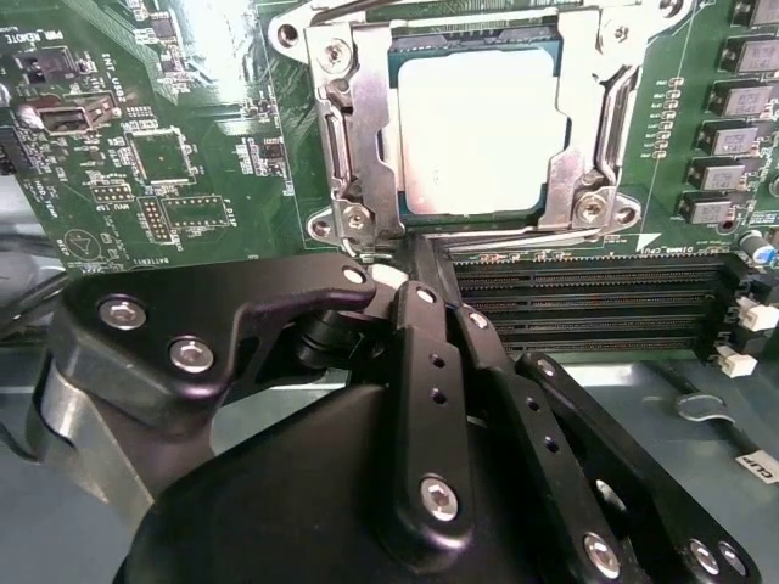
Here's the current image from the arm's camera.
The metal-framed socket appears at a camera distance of fourteen centimetres.
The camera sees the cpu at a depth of thirteen centimetres.
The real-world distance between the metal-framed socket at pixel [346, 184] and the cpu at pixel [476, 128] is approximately four centimetres.
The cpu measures four centimetres across.
